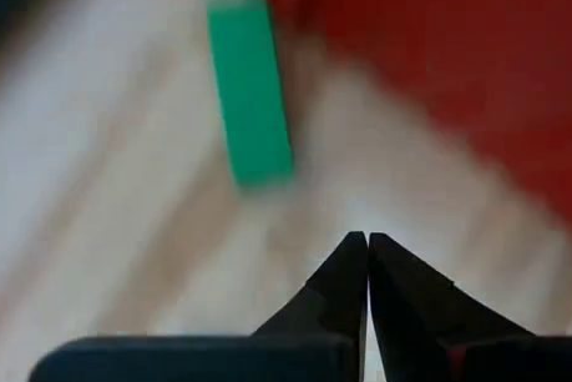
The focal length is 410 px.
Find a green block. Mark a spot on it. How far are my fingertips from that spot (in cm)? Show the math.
Where the fingertips would meet: pixel (367, 250), depth ≈ 11.0 cm
Green block: pixel (239, 24), depth ≈ 18.7 cm
Forward = object depth - fingertip depth = 18.7 - 11.0 = 7.7 cm
Right of the fingertips ≈ -5.2 cm
Down from the fingertips ≈ -9.1 cm
Total distance = sqrt(forward^2 + right^2 + down^2) = sqrt(7.7^2 + (-5.2)^2 + (-9.1)^2) = 13.0 cm
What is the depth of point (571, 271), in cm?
23.9
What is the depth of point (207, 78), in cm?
19.8
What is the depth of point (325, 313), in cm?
6.3
